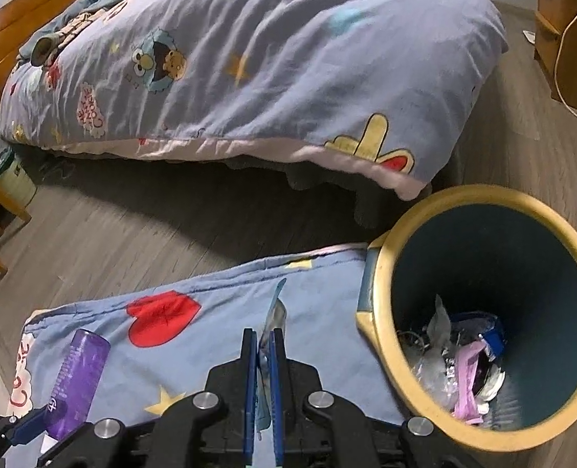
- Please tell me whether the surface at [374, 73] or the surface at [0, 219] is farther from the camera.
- The surface at [0, 219].
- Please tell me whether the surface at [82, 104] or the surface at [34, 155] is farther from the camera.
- The surface at [34, 155].
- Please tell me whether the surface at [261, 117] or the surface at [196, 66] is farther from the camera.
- The surface at [196, 66].
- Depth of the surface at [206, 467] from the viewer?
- Approximately 6.0 cm.
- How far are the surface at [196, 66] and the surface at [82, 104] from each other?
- Approximately 46.8 cm.
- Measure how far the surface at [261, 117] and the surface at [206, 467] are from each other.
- Approximately 34.7 cm.
